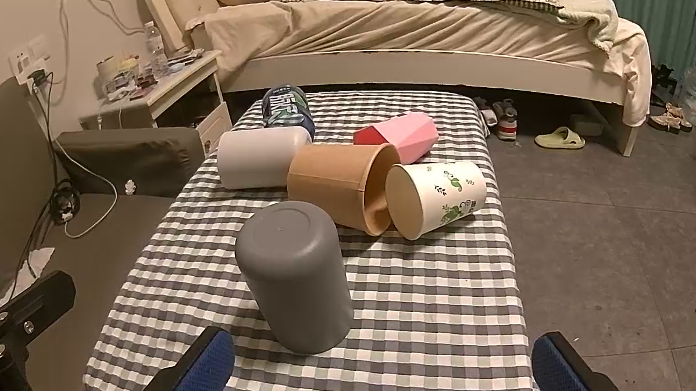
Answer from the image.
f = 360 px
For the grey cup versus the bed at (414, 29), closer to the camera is the grey cup.
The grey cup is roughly 6.3cm across.
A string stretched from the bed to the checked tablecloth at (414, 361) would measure 124.4cm.
